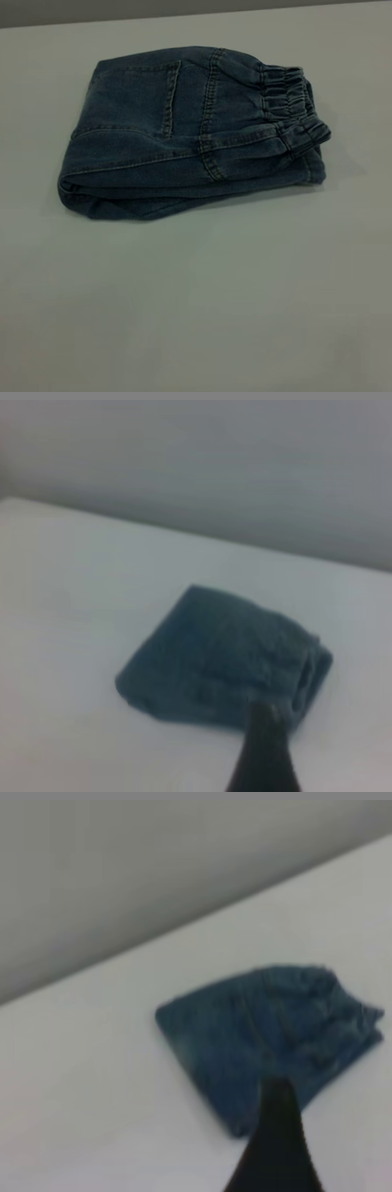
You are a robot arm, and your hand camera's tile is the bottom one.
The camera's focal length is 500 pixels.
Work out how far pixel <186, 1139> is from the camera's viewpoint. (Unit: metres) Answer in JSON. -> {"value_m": 0.647}
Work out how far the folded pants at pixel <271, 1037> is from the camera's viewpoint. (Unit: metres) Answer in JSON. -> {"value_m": 0.715}
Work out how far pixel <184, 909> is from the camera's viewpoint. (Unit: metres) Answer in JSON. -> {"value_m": 0.918}
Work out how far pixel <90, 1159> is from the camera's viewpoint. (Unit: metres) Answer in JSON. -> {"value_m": 0.635}
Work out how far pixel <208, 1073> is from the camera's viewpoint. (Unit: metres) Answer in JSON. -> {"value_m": 0.689}
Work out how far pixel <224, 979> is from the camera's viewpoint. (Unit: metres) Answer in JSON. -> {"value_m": 0.767}
